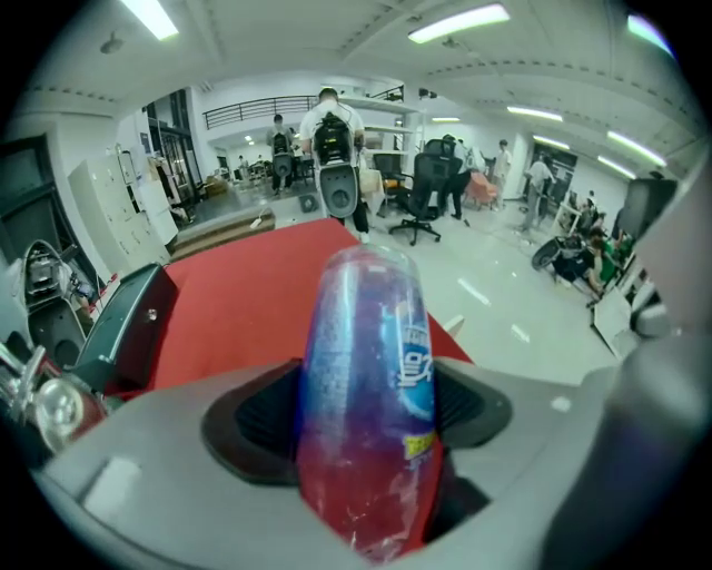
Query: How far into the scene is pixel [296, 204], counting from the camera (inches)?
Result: about 111.5 in
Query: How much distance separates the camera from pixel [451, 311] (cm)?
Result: about 117.7 cm
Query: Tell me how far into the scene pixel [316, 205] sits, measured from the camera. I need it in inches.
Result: about 114.2 in
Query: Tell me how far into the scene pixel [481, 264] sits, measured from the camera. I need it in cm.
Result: about 164.4 cm
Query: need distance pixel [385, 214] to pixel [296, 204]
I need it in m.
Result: about 1.615 m
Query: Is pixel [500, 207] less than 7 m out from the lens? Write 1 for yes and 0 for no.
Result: 1
